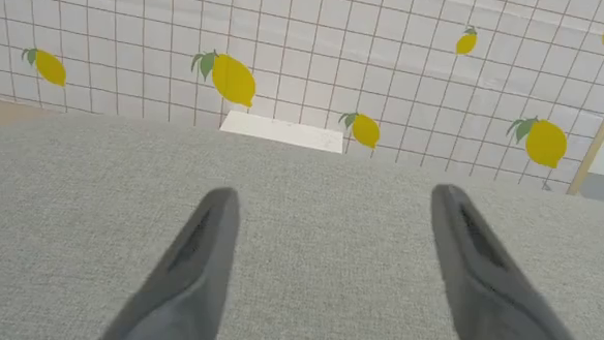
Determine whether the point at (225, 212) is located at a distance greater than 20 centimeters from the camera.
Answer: No
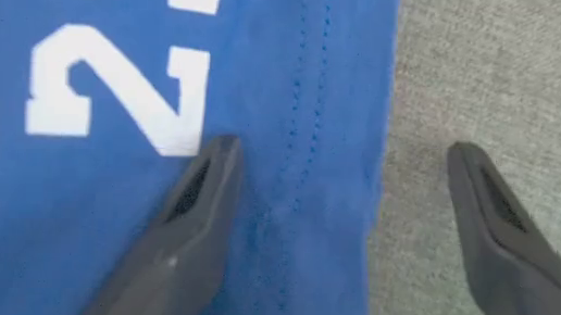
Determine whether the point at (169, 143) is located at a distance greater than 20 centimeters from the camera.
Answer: No
